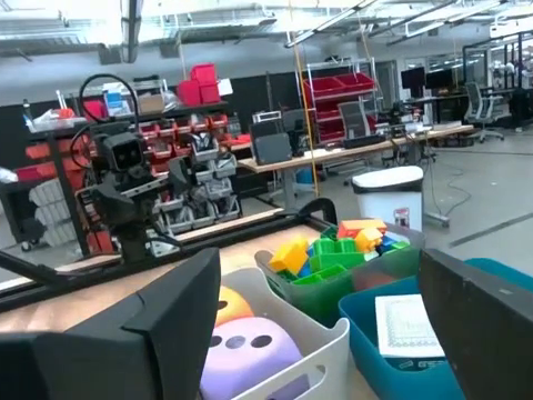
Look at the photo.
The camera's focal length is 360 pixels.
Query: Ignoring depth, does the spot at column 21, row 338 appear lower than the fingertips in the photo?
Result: Yep.
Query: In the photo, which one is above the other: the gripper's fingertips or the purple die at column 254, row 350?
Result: The gripper's fingertips.
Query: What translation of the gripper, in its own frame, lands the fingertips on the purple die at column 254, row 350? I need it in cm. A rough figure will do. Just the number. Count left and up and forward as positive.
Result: 4, -15, 12
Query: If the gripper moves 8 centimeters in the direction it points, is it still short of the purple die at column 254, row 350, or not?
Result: Yep.
